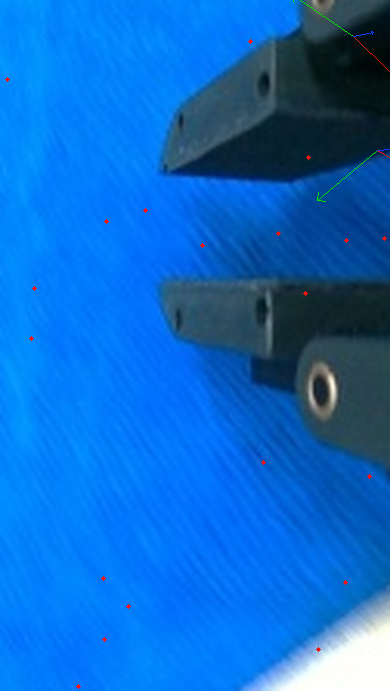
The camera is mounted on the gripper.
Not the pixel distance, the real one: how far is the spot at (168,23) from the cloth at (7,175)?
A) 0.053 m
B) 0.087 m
A
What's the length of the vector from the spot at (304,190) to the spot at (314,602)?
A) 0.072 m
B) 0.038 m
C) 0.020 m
A
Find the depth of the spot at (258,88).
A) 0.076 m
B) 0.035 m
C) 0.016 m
A
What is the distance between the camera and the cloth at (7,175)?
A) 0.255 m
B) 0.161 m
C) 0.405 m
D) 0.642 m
B
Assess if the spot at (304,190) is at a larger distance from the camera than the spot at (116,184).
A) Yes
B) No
B
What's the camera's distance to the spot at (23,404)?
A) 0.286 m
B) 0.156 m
B
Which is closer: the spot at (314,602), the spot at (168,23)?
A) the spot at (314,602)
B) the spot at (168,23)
A
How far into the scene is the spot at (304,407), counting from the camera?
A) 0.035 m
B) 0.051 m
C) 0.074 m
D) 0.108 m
C
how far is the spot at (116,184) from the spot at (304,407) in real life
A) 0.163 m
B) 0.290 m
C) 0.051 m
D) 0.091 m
D
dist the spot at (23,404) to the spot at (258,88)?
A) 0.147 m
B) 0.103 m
B
